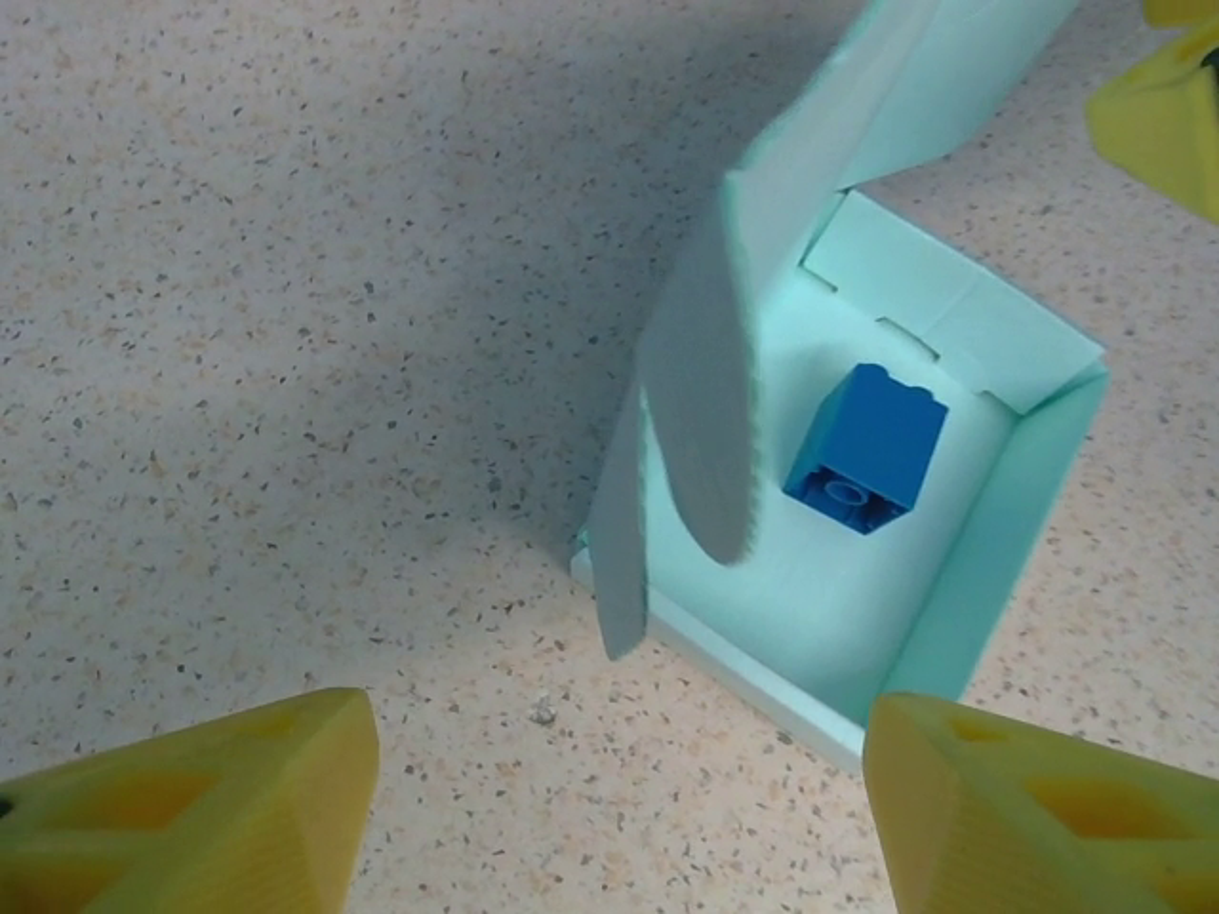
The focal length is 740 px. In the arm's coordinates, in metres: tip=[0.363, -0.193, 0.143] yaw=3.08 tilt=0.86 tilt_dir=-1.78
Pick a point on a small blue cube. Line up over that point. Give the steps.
Small blue cube: at (867, 448)
Spot straight below the gripper: (550, 738)
Error right in the picture ~ 0.090 m
Error up in the picture ~ 0.081 m
Picture right, in the arm's axes = (cos(yaw), sin(yaw)) = (cos(3.08), sin(3.08)) = (-0.998, 0.062)
Picture up, in the arm's axes = (-sin(yaw), cos(yaw)) = (-0.062, -0.998)
Move = error right * picture right + error up * picture up = 0.090 * (-0.998, 0.062) + 0.081 * (-0.062, -0.998) = (-0.095, -0.075) m
New position = tip + move = (0.363, -0.193) + (-0.095, -0.075) = (0.268, -0.268) m
Length of the move = sqrt((-0.095)**2 + (-0.075)**2) = 0.121 m
Lined up before the move (within 0.02 m)? 0.121 >= 0.02, so no
